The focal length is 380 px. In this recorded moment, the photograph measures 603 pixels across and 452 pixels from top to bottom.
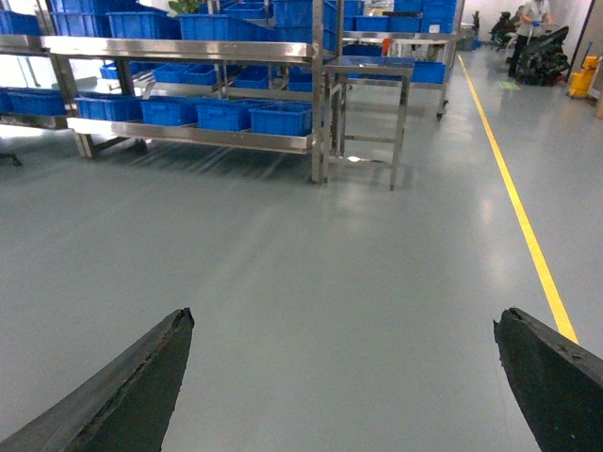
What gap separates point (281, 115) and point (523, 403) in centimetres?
240.5

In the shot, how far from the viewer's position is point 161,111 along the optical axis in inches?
103.26

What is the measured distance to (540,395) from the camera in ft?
0.27

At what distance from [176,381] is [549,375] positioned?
84 millimetres

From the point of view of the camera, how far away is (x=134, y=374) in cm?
7.3

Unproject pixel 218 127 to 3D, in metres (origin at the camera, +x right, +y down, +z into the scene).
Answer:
(-0.600, -0.717, 2.532)

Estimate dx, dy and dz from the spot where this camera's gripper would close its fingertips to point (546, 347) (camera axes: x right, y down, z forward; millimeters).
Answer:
(43, 2, -19)

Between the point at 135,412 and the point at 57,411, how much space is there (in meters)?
0.01

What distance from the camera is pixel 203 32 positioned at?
2.26 m

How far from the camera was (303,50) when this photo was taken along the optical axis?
2.12 m

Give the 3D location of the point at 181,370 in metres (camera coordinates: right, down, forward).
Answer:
(-0.031, 0.034, 0.094)

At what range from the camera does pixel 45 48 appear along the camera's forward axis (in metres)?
2.57

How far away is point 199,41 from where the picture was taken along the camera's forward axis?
7.330 feet

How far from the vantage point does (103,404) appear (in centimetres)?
6.6

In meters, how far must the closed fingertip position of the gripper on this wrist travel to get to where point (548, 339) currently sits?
0.05

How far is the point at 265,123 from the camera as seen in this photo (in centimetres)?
241.4

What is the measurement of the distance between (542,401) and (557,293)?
1.88 meters

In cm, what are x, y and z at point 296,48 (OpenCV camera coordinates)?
(-6.5, -104.9, 212.4)
